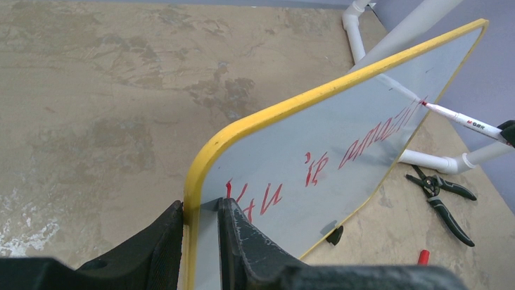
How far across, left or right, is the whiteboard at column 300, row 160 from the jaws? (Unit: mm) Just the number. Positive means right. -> +57
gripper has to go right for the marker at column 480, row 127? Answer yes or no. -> yes
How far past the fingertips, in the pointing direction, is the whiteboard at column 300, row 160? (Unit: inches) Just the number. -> 1.6
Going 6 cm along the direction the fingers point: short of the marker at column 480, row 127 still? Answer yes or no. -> yes
